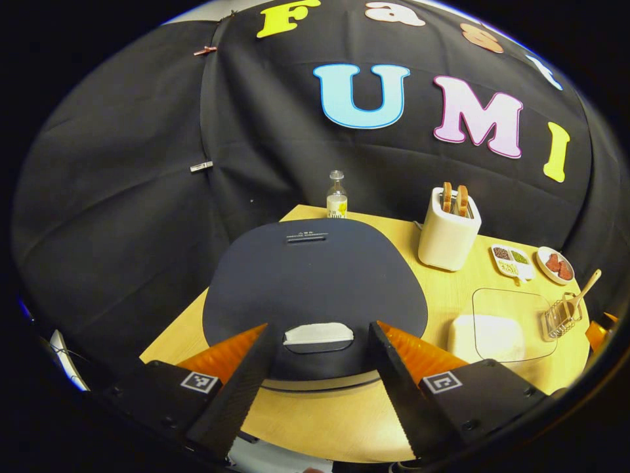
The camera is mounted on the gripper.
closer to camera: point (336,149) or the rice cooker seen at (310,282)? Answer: the rice cooker seen at (310,282)
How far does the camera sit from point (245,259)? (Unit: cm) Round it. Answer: 23 centimetres
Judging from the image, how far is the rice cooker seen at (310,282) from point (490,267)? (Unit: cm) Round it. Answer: 56 centimetres
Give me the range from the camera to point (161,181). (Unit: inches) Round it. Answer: 24 inches
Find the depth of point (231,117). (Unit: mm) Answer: 706 millimetres
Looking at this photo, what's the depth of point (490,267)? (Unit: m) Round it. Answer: 0.44 metres
